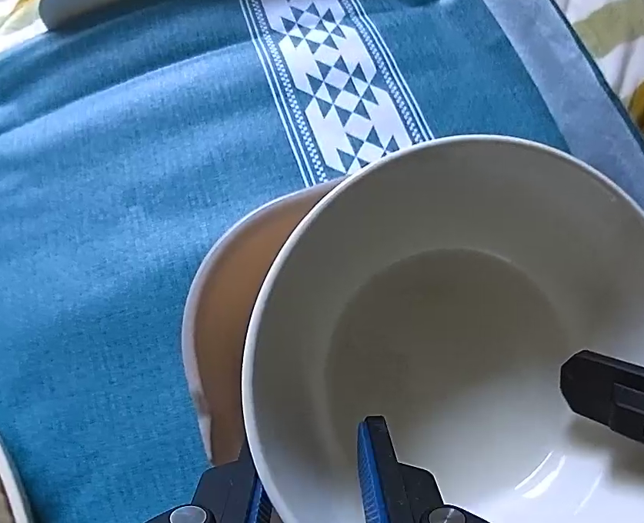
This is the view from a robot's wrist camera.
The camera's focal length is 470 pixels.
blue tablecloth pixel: (x=73, y=201)
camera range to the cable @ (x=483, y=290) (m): not in the image
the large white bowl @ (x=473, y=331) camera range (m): 0.136
